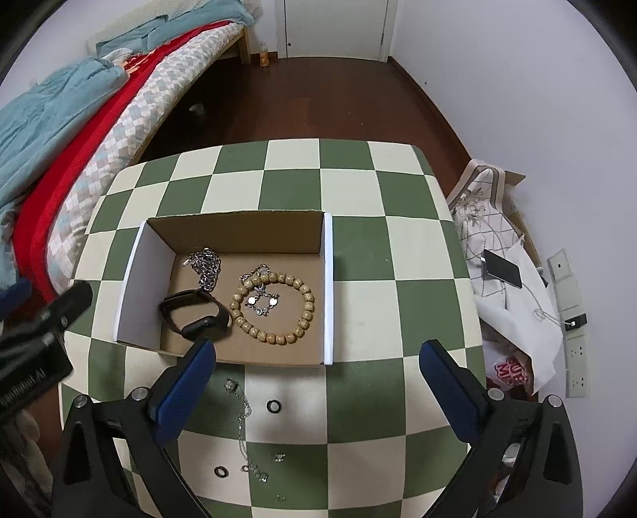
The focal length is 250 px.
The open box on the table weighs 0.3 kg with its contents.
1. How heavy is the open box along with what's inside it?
It weighs 0.3 kg with its contents.
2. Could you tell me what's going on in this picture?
A gripper's dark jaws reach toward a checkered table holding an open box of jewelry and a few small loose pieces, with a bed and a door in the background.
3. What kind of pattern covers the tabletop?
It has a checkerboard pattern of green and cream squares.
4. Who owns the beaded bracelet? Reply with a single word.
Unknown
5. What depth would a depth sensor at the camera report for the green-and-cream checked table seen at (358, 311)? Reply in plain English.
22.9 centimetres, roughly.
